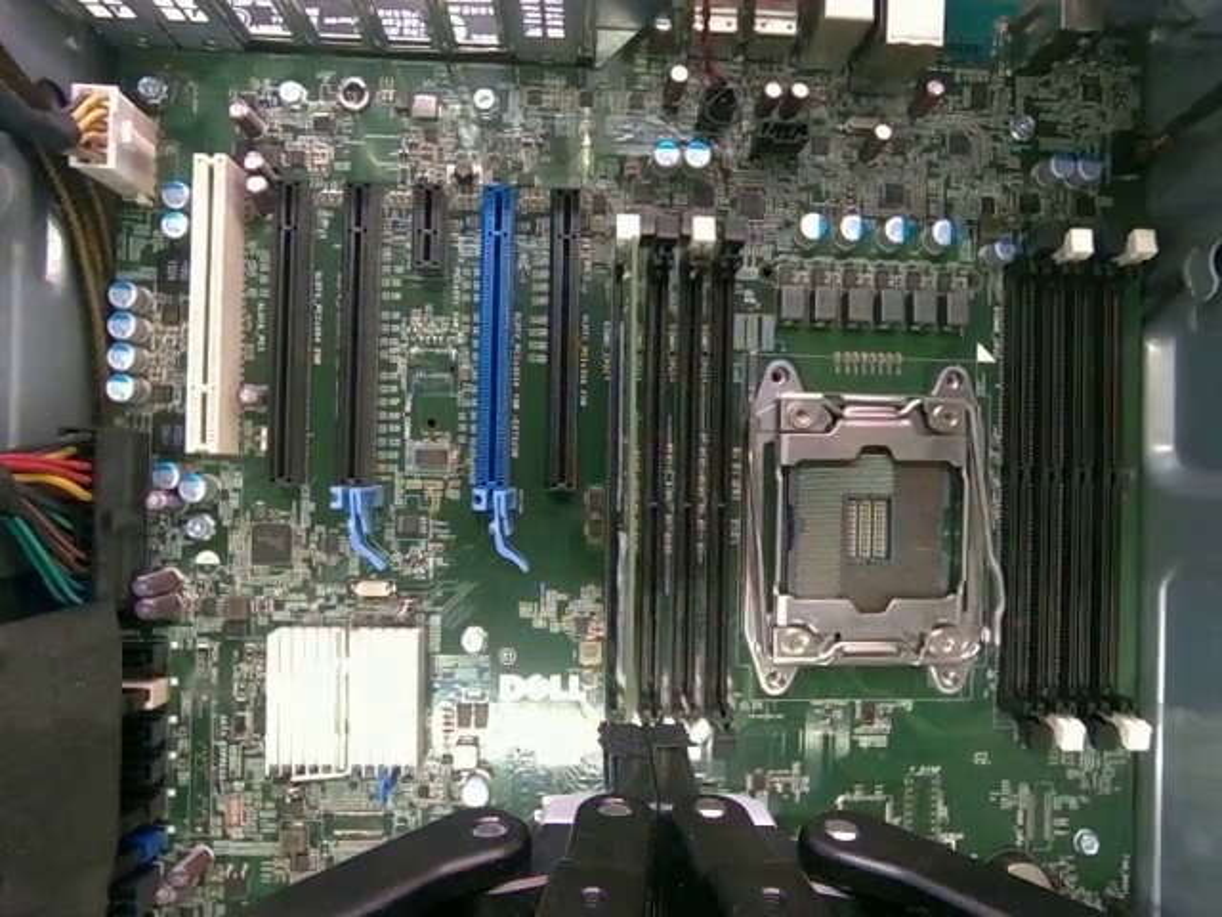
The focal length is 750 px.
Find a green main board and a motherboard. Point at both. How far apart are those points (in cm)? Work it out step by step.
Green main board: pixel (867, 740), depth ≈ 23.7 cm
Motherboard: pixel (638, 390), depth ≈ 23.3 cm
Difference in the image plane ≈ 13.2 cm
Depth difference = 23.7 - 23.3 = 0.4 cm
Distance = sqrt(difference in the image plane^2 + depth difference^2) = sqrt(13.2^2 + 0.4^2) = 13.2 cm
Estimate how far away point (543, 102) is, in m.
0.235
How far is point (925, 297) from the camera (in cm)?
23.4
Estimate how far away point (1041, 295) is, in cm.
23.7
